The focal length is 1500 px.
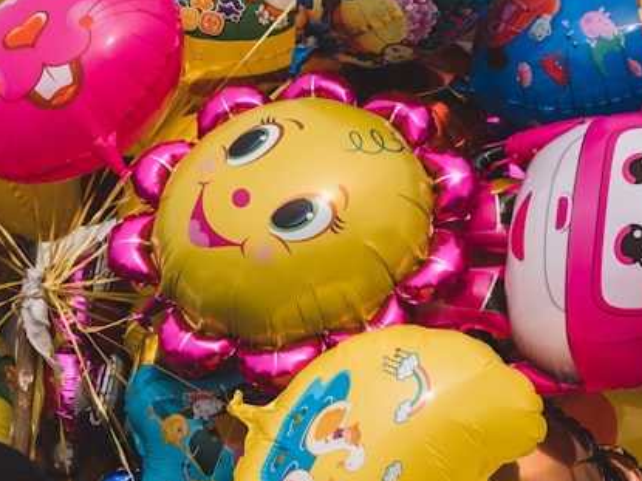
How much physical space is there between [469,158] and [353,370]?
0.98 m

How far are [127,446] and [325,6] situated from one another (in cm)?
126

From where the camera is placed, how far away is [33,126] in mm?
3585

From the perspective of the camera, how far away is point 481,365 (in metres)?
2.93

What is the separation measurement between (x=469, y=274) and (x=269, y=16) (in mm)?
930

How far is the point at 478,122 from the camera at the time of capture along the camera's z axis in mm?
3881

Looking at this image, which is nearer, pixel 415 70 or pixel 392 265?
pixel 392 265

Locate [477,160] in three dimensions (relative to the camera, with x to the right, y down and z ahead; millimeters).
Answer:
(397, -204, 3798)

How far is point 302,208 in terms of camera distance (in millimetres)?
3268

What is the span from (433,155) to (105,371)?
41.1 inches

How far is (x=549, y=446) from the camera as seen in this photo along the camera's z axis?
3.19 metres

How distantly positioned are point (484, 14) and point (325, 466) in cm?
131

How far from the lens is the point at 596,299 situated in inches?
120

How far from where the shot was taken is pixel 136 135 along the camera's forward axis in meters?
3.76

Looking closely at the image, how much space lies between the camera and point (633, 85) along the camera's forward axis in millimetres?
3593

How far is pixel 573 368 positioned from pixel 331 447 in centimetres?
57

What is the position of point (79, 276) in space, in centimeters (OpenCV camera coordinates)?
(-61, 9, 388)

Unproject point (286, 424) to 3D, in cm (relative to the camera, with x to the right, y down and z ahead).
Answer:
(-7, 37, 304)

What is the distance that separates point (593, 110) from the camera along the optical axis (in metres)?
3.59

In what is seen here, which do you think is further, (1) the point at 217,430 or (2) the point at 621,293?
(1) the point at 217,430
